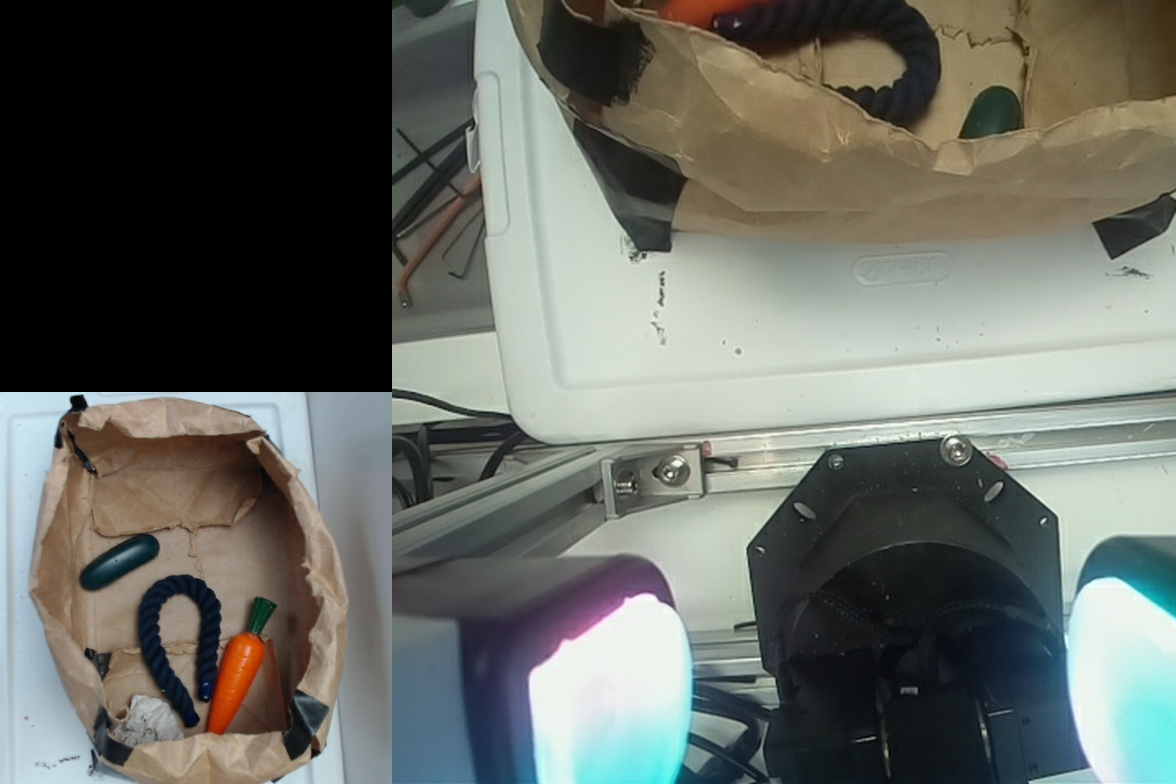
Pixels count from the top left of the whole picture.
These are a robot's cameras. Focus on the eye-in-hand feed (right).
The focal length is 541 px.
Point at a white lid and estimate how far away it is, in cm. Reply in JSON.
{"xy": [901, 326], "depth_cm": 29.2}
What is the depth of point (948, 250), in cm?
29.1
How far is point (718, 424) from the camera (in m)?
0.291
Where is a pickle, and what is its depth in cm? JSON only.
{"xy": [990, 113], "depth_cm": 27.2}
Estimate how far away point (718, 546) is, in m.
0.300
